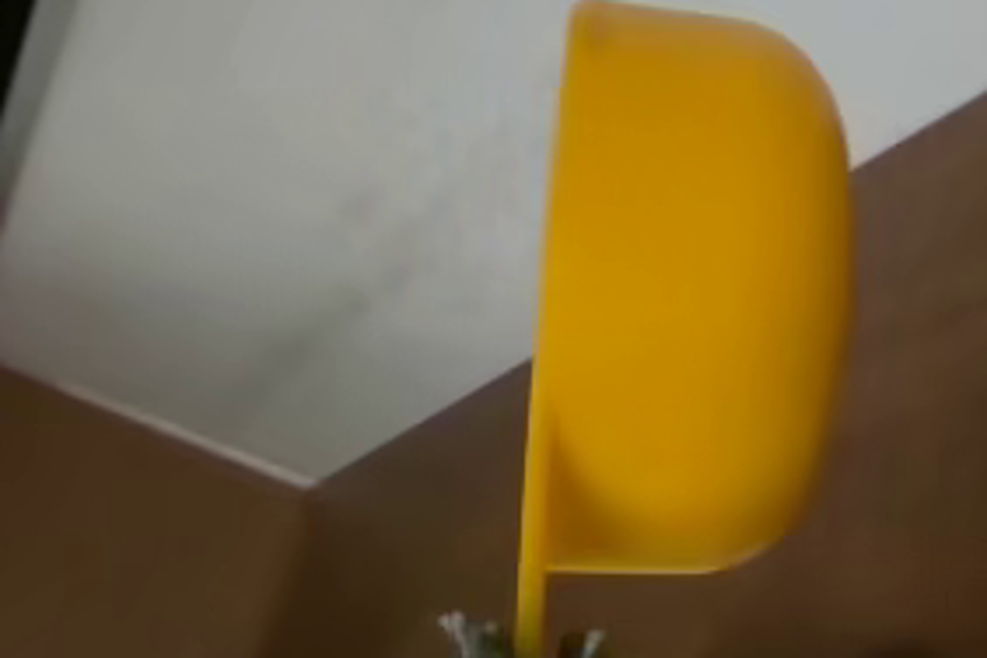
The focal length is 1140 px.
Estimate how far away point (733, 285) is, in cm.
10.0
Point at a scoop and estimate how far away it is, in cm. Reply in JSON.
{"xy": [694, 229], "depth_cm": 10.0}
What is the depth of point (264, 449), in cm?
110.7
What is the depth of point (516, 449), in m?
0.765
